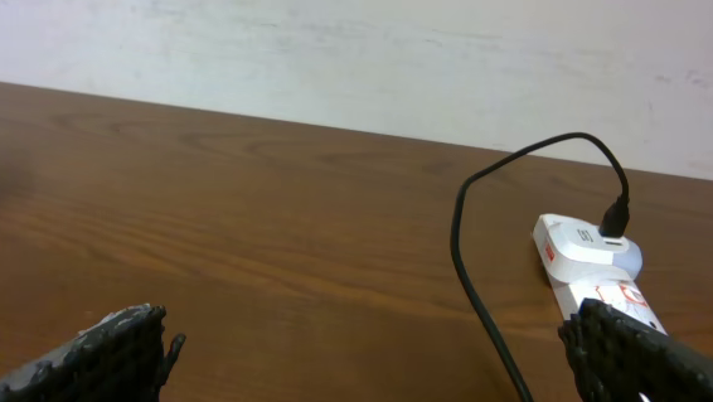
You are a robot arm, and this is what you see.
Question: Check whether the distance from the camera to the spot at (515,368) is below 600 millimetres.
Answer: Yes

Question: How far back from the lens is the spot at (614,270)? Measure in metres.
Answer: The spot at (614,270) is at a depth of 0.316 metres.

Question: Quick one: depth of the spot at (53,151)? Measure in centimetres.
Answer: The spot at (53,151) has a depth from the camera of 49.2 centimetres.

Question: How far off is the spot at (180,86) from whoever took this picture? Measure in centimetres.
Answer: Measured from the camera, the spot at (180,86) is 62.1 centimetres away.

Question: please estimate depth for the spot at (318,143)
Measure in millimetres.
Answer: The estimated depth of the spot at (318,143) from the camera is 568 millimetres.

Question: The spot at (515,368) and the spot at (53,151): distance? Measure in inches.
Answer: The distance of the spot at (515,368) from the spot at (53,151) is about 21.7 inches.

